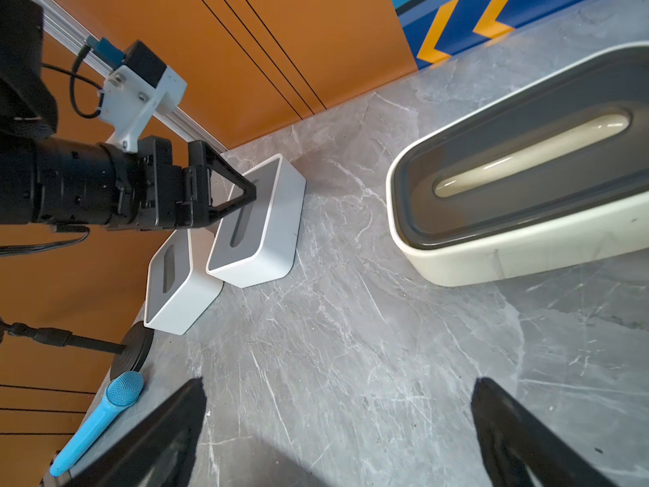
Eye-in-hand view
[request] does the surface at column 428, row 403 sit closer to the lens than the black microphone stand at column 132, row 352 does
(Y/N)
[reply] Y.
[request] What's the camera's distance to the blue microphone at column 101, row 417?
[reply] 47.5 centimetres.
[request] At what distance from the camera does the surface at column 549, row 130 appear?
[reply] 18.5 centimetres.
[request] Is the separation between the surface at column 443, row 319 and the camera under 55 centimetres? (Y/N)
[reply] Y.
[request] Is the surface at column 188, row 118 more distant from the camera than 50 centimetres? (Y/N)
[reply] Y.
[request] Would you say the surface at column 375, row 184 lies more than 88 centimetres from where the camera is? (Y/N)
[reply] N.
